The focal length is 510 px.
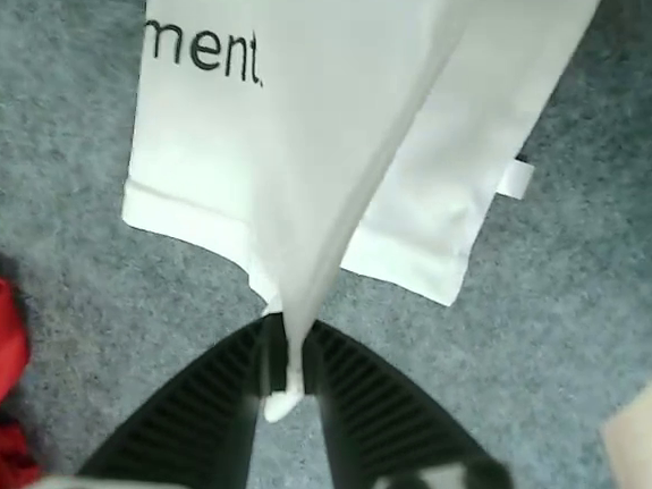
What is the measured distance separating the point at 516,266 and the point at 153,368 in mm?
175

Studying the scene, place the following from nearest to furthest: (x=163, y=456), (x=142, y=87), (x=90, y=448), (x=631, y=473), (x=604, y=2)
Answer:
(x=163, y=456)
(x=604, y=2)
(x=142, y=87)
(x=631, y=473)
(x=90, y=448)

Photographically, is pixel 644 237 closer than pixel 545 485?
Yes

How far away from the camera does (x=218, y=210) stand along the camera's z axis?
0.218 m

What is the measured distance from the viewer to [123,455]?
82mm

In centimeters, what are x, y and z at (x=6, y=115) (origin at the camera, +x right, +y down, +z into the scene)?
(-13.3, -5.4, 21.2)

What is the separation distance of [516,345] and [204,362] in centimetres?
16.3

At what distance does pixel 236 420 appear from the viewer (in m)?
0.095

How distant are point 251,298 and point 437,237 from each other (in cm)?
8.7

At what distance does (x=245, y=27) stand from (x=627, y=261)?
177 millimetres

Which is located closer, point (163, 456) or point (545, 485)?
point (163, 456)

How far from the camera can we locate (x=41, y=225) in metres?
0.228

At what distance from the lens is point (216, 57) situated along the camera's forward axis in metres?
0.195

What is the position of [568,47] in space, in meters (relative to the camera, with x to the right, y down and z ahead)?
(0.086, -0.070, 0.182)

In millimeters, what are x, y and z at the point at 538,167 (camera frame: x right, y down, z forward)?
(83, -30, 201)

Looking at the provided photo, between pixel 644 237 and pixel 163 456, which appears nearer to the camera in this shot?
pixel 163 456

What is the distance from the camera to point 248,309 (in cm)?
23.5

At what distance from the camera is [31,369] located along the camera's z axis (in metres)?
0.258

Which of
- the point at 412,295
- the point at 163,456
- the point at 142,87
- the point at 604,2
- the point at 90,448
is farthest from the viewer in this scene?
the point at 90,448

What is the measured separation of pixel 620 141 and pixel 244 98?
5.68 inches

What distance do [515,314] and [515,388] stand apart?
0.038m

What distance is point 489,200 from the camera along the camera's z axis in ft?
0.676

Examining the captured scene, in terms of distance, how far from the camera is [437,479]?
75 mm
